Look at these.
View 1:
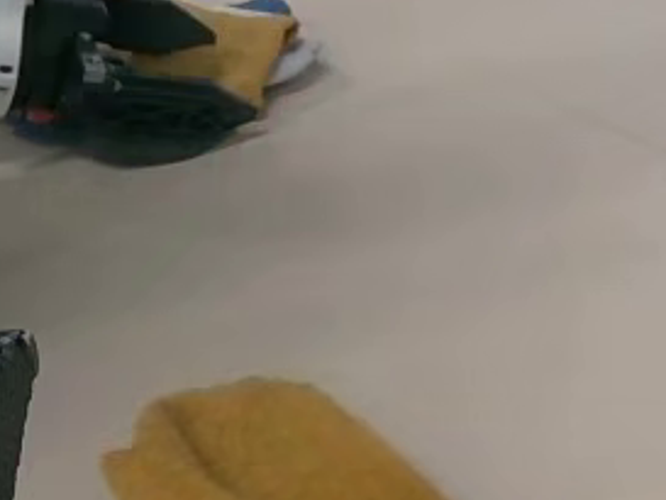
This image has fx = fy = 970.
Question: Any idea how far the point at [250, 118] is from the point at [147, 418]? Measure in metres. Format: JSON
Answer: {"value_m": 0.212}

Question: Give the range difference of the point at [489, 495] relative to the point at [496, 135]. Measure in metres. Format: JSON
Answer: {"value_m": -0.198}

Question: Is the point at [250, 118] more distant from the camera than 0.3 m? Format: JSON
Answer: {"value": true}

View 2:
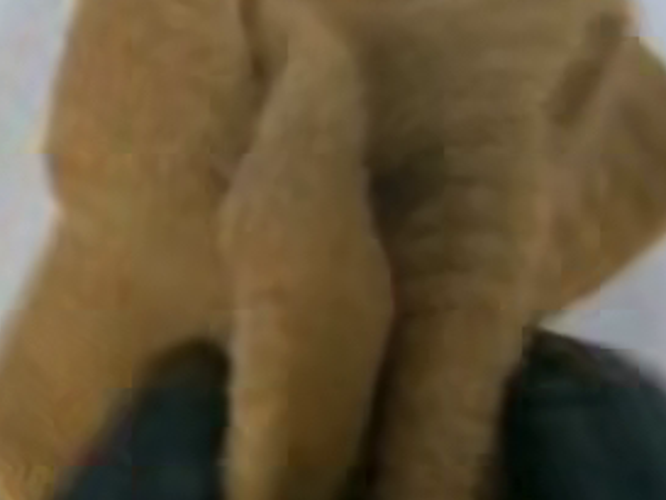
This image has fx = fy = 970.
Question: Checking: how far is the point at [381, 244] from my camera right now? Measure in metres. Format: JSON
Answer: {"value_m": 0.079}

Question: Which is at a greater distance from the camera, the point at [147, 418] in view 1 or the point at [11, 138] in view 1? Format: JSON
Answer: {"value": "point at [11, 138] in view 1"}

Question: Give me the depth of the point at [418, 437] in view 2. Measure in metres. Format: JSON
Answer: {"value_m": 0.074}

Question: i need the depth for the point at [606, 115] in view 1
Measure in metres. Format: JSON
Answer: {"value_m": 0.450}

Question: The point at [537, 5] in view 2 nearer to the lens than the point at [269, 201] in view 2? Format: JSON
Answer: {"value": false}

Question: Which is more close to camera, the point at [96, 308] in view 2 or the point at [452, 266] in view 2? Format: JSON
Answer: {"value": "point at [452, 266] in view 2"}

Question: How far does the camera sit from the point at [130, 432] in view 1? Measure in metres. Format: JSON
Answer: {"value_m": 0.261}

